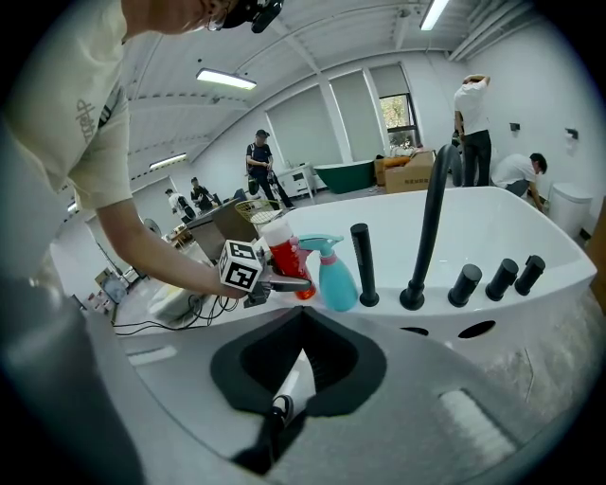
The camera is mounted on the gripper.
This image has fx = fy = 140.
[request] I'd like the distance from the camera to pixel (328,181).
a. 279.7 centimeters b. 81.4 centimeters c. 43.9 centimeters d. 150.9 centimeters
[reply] a
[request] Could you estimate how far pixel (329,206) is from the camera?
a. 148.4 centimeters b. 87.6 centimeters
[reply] b
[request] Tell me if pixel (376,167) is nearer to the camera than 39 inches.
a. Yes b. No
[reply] b
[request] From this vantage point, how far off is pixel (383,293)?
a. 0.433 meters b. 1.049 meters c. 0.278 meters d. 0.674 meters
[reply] c
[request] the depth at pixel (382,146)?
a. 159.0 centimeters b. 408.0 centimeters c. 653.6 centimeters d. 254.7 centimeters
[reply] d
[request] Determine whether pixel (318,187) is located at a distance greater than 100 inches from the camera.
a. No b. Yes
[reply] b
